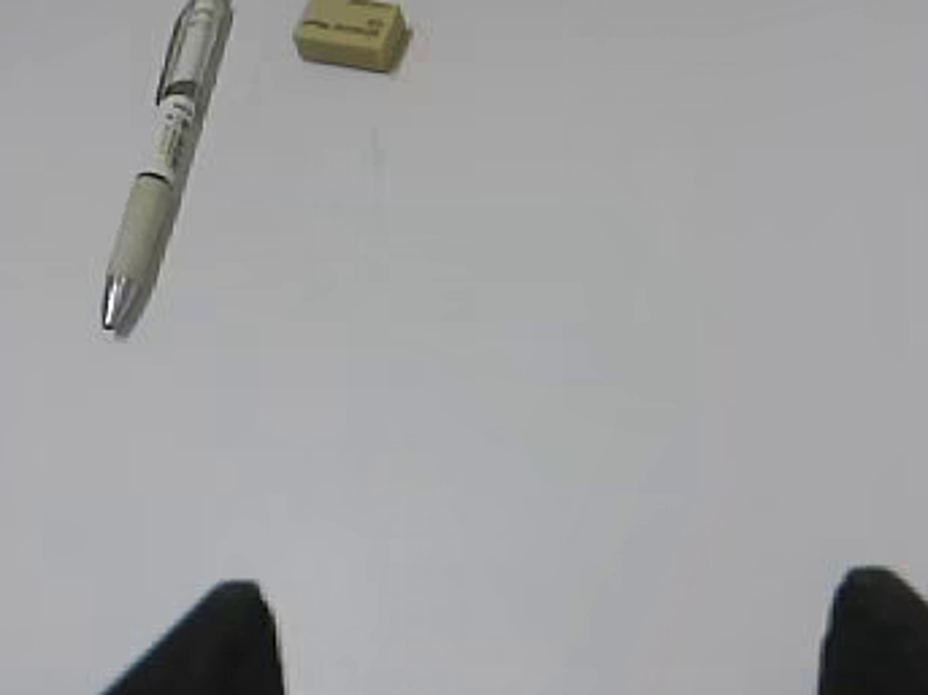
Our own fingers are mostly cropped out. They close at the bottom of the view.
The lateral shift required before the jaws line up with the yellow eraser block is 6 centimetres left.
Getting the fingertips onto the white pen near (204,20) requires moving 11 centimetres left, 0 centimetres up and 36 centimetres forward.
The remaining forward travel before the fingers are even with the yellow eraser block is 35 centimetres.
